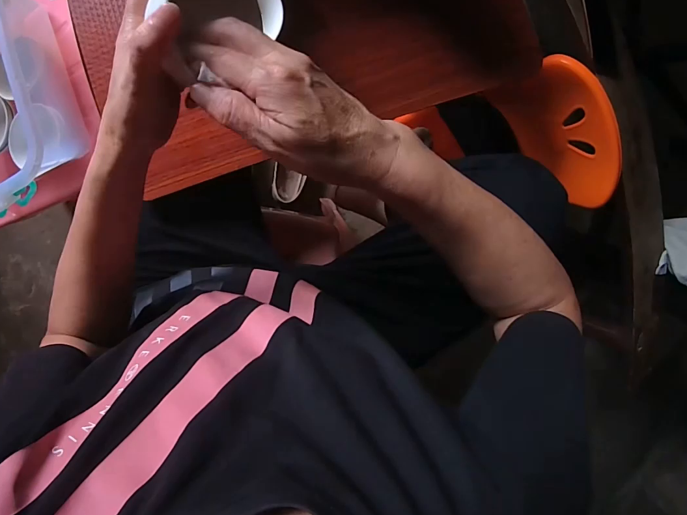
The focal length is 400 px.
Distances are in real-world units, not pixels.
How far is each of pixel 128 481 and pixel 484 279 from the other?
0.273 meters

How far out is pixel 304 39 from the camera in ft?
1.304

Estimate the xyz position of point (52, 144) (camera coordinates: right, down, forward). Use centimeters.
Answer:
(-37.8, -14.5, 40.9)

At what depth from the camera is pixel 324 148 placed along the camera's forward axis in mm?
215

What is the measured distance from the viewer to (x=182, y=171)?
42.0cm

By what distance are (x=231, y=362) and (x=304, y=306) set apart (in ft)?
0.426

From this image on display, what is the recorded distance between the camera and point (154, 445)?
190mm

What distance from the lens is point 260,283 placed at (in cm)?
41.7

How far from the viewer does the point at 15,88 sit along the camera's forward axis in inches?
11.42

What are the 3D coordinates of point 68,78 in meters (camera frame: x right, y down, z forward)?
(-0.384, -0.254, 0.430)

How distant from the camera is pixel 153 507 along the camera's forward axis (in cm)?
15.4

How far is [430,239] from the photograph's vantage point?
28.8cm

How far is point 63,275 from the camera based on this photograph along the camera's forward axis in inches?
10.91

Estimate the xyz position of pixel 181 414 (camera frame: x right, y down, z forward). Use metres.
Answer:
(-0.091, 0.097, 0.212)

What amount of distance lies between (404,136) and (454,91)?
27.0cm

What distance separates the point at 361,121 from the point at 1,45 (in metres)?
0.404
